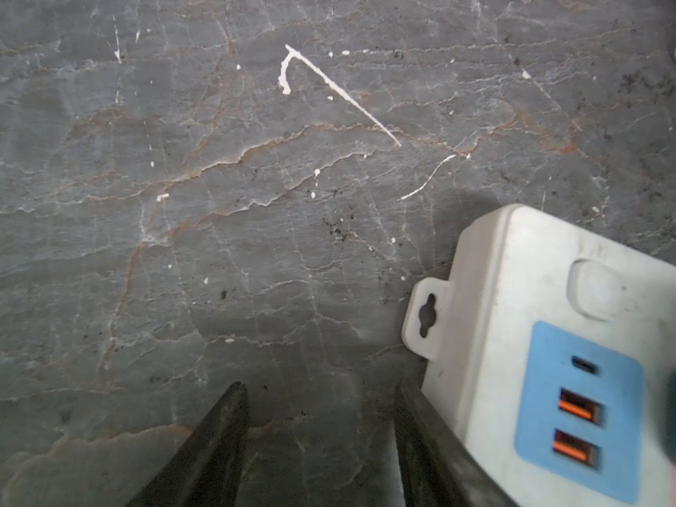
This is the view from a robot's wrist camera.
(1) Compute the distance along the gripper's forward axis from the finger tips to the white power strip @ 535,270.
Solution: Estimated 10 millimeters.
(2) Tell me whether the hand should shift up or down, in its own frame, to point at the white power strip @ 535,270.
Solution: Move up.
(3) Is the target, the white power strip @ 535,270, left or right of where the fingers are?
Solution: Looks like right.
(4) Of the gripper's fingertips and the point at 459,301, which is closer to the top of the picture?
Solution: The point at 459,301 is nearer the top of the picture than the gripper's fingertips.
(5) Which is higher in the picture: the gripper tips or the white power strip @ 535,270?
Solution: The white power strip @ 535,270 is higher in the picture.
